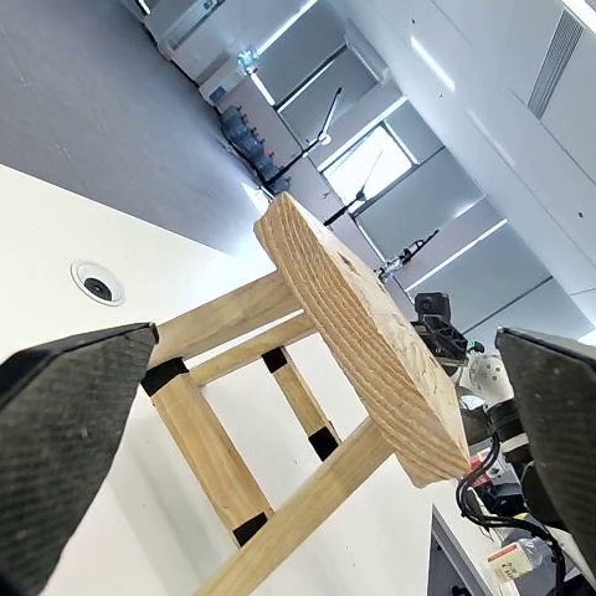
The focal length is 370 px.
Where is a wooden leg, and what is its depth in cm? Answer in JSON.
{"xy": [364, 452], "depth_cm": 18.2}
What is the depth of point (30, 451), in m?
0.06
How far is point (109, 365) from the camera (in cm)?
7.9
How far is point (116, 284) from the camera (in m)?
0.43
